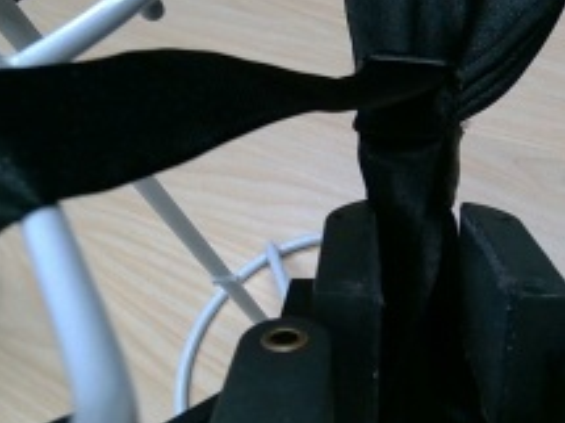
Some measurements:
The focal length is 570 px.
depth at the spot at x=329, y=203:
301 millimetres.
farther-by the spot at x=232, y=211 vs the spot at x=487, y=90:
230 millimetres.
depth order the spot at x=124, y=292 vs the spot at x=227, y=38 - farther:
The spot at x=227, y=38.
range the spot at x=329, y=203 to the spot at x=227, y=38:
171 millimetres.
